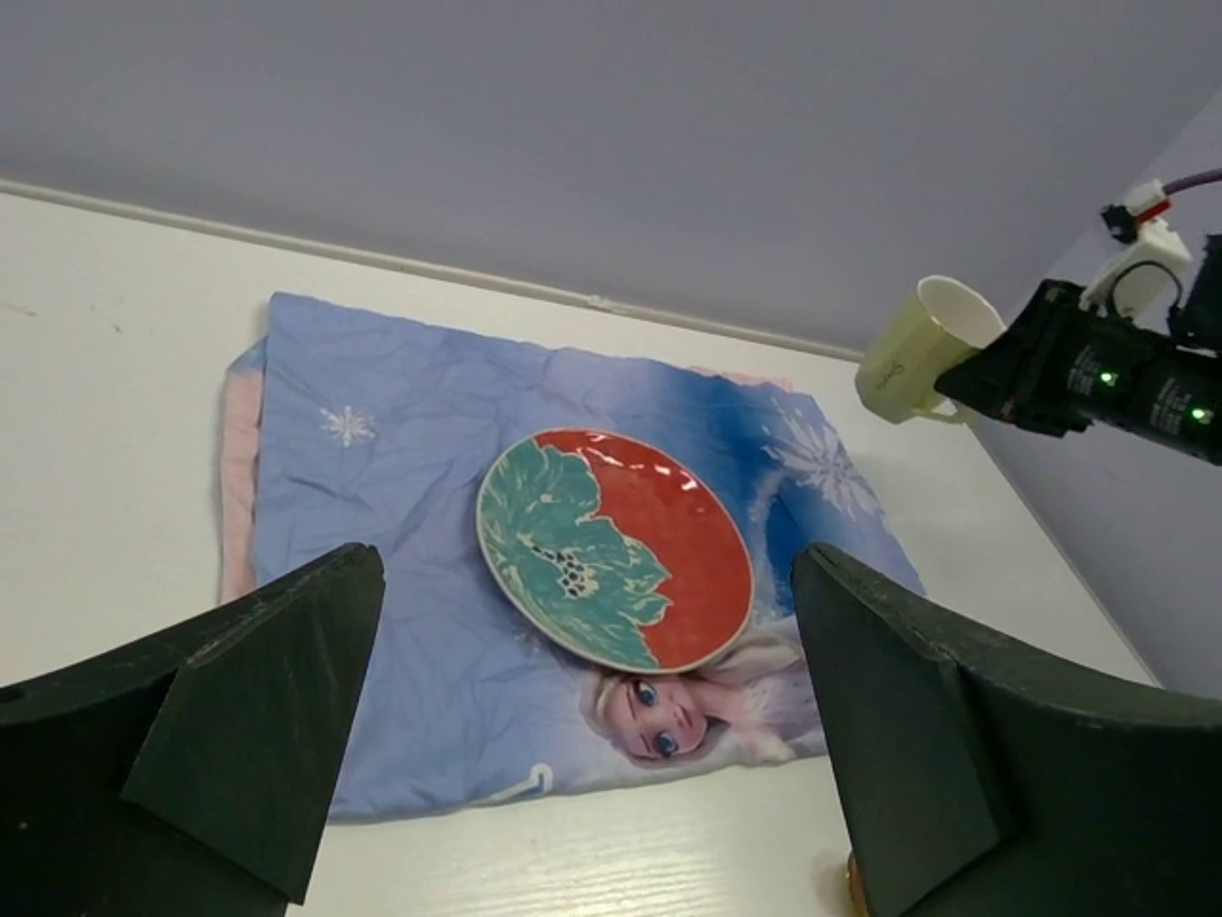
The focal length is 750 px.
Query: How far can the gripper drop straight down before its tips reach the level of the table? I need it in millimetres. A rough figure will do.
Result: 289 mm
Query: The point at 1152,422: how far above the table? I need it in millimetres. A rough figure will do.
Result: 259 mm
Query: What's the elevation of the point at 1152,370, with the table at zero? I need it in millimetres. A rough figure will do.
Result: 278 mm
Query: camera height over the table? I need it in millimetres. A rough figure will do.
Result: 398 mm
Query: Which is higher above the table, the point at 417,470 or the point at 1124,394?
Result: the point at 1124,394
